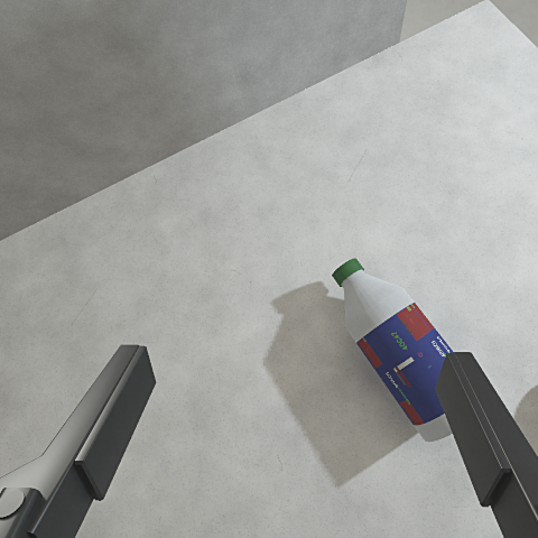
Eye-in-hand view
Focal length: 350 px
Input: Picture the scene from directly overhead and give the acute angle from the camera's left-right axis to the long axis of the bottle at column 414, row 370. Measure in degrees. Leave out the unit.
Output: 58
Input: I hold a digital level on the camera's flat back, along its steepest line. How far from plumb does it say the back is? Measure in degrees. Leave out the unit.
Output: 70
